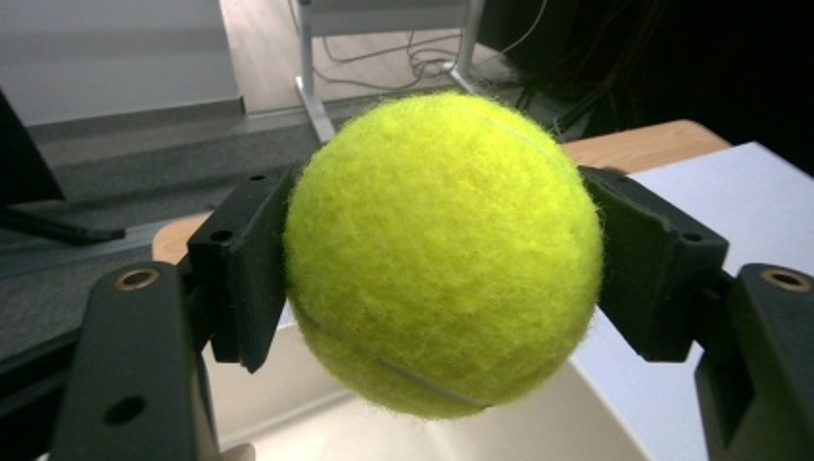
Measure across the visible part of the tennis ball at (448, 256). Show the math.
True size ≈ 6.6 cm
Opposite edges: (287, 256), (599, 256)
Size in the image = 599 − 287 = 312 px
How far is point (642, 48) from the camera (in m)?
1.449
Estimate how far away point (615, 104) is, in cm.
154.7
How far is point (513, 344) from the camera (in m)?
0.078
